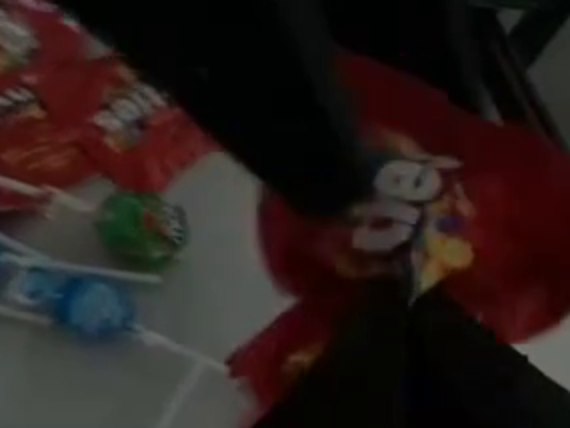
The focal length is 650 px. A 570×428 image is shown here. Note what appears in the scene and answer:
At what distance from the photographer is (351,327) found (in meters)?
0.086

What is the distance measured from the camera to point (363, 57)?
12.4cm

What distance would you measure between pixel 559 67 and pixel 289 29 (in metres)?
2.233

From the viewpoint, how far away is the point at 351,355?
3.02 inches

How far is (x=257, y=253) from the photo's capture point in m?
0.276

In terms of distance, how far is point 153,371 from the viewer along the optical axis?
0.771 ft

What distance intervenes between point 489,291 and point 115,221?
0.161 m

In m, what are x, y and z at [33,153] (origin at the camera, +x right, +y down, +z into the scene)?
(-0.095, -0.023, 0.256)

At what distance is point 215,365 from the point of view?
243 millimetres

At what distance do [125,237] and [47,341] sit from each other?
0.043 m

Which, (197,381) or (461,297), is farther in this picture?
(197,381)

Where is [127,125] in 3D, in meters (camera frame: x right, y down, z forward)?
(-0.065, -0.037, 0.276)

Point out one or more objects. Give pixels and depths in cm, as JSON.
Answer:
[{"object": "green sweet", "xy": [141, 225], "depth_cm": 23.8}]

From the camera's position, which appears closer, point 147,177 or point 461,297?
point 461,297

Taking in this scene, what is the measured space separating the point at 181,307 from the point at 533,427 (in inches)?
8.01

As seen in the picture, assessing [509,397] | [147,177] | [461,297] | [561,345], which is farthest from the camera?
[561,345]

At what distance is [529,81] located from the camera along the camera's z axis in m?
0.385

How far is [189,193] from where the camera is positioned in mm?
282
